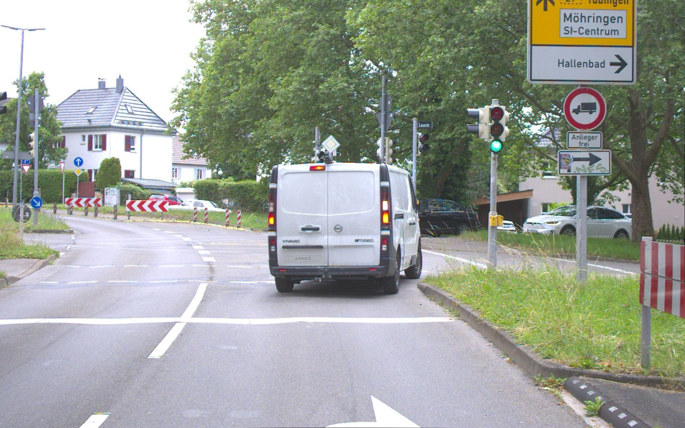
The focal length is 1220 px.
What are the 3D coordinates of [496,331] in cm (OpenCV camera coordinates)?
(163, 126, 1271)

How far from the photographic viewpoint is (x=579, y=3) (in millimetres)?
16691

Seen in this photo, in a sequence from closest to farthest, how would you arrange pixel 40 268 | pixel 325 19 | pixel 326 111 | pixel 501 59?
1. pixel 40 268
2. pixel 501 59
3. pixel 326 111
4. pixel 325 19

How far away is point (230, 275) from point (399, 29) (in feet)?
56.7

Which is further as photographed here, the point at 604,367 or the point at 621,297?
the point at 621,297

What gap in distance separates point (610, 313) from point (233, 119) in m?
46.0

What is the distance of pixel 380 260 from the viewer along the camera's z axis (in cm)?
1725

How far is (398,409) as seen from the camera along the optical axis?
8.76m

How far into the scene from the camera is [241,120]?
58.9 meters

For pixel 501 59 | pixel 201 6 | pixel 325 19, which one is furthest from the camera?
pixel 201 6

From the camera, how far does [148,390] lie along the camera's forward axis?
9.59m

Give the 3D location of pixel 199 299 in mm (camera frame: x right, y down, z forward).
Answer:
(-2009, 1276, 17417)

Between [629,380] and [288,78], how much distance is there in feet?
155

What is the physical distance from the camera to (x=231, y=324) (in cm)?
1438

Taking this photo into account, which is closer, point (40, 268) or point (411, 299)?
point (411, 299)

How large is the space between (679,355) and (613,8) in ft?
24.7

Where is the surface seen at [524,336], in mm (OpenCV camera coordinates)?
(1796, 1229, 11931)

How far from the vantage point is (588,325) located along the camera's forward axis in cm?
1136

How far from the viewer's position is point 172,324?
14.2 meters

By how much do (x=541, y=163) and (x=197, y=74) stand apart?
21.2m

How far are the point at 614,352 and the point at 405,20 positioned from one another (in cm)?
2649

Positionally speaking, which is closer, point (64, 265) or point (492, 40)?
point (64, 265)

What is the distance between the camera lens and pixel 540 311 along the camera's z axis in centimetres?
1306
